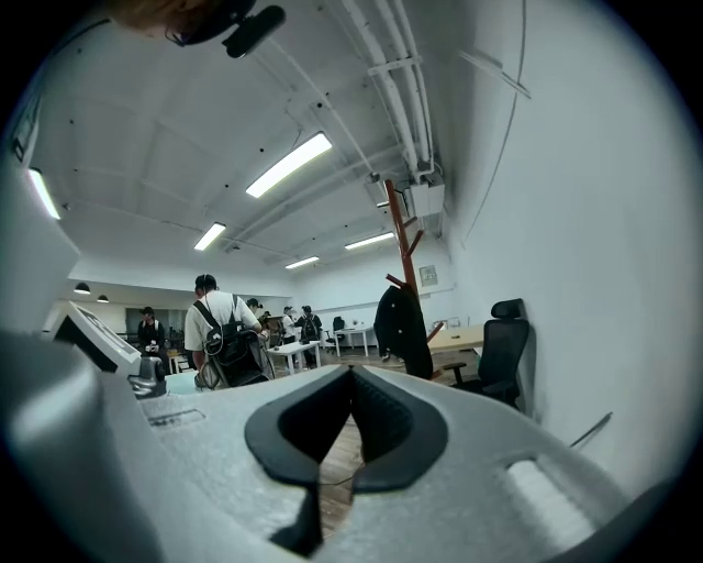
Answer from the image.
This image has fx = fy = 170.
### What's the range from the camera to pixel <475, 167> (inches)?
50.7 in

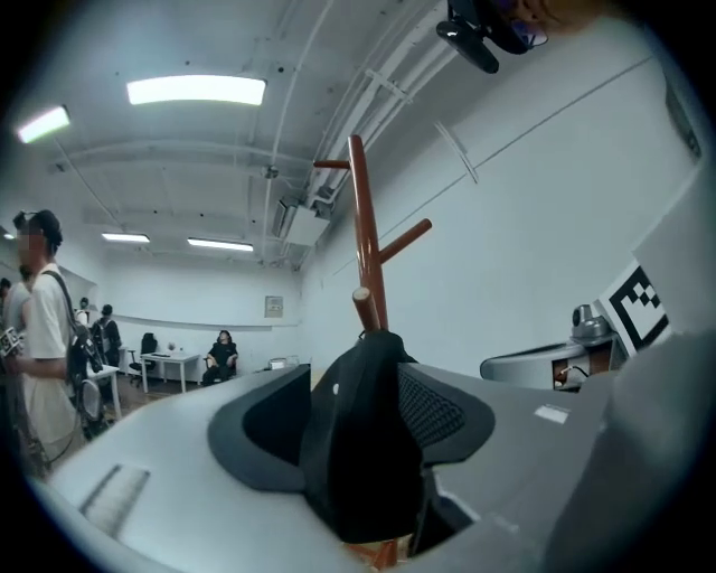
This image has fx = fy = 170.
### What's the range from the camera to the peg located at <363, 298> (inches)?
5.3 in

